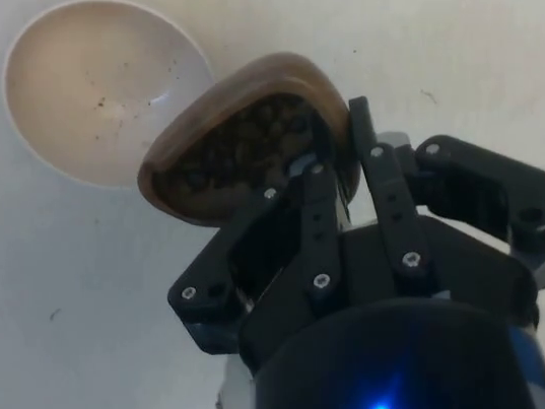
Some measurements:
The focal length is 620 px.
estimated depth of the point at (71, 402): 23.4 inches
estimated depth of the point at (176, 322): 21.1 inches
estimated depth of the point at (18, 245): 18.7 inches
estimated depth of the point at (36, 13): 14.6 inches
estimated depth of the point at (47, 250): 18.9 inches
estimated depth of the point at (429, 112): 16.8 inches
